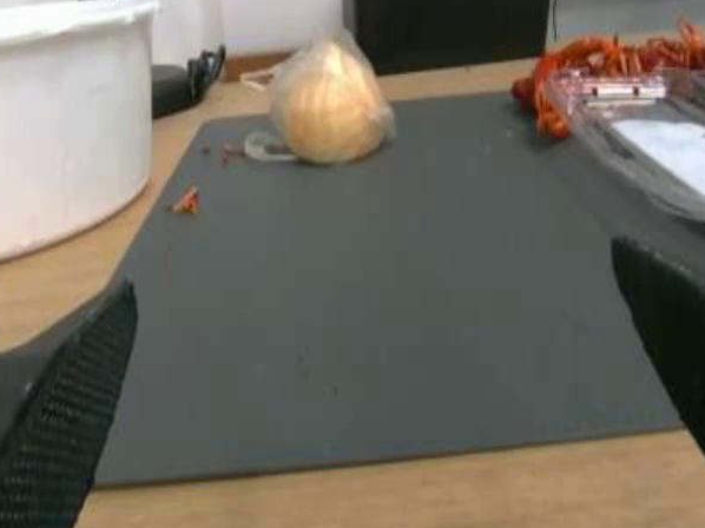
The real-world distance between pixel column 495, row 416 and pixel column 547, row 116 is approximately 25.2 cm.
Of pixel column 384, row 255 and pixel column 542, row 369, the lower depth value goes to pixel column 542, row 369.
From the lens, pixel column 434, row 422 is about 18.2 cm away.
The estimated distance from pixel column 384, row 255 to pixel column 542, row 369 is 9.5 cm.
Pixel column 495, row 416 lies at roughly 18.2 cm from the camera.
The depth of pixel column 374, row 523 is 15.5 cm.
